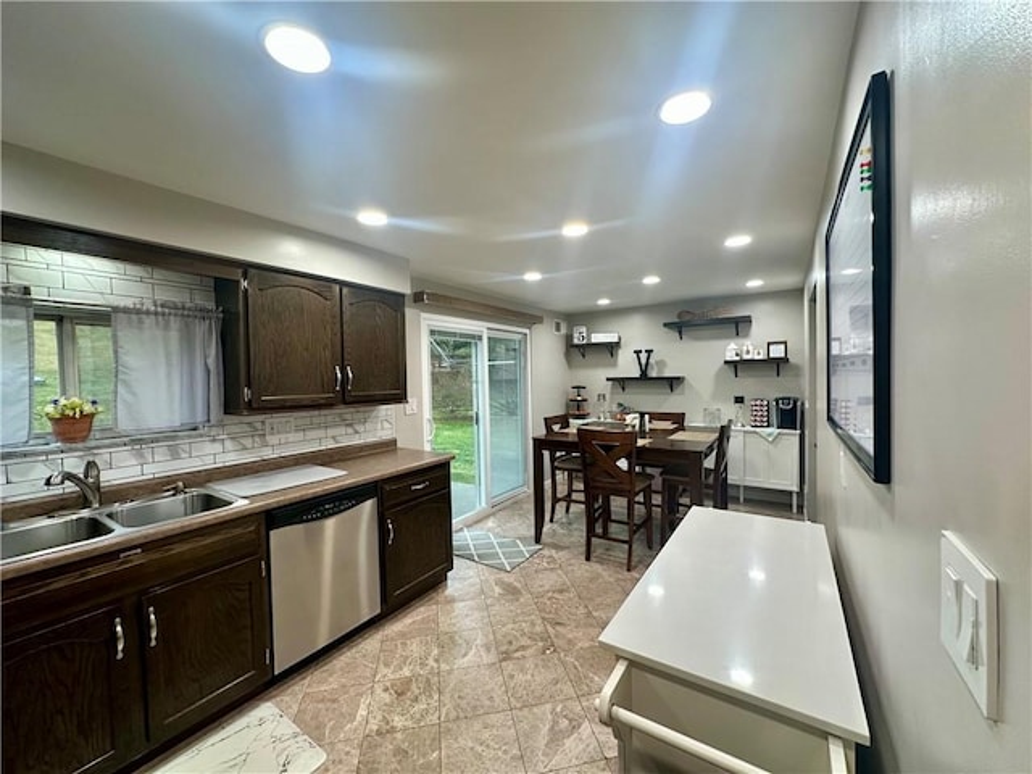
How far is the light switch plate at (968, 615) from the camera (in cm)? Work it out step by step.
Edges: (942, 530), (993, 722)
Physical size: about 20.4 cm
Size in the image = sqrt((993 - 942)^2 + (722 - 530)^2) = 199 px
Focal length: about 420 px
Distance = focal length * physical size / size in the image = 420 * 20.4 / 199 = 43.1 cm
